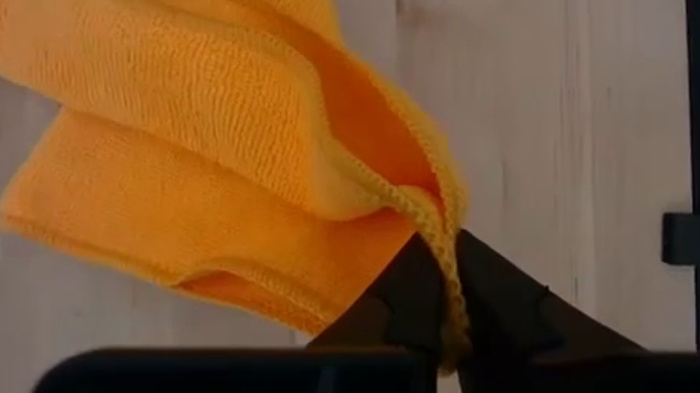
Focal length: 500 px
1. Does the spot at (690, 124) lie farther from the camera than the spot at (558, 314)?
Yep.
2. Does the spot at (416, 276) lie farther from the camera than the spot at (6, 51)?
Nope.
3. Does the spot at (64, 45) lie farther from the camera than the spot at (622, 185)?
Nope.
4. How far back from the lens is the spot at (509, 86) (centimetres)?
Close to 21.6 centimetres.
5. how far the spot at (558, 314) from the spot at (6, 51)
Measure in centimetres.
Around 19.1 centimetres.
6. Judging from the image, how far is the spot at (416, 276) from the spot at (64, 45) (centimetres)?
My estimate is 15.2 centimetres.
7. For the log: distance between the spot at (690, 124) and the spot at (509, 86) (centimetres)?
They're about 10.2 centimetres apart.
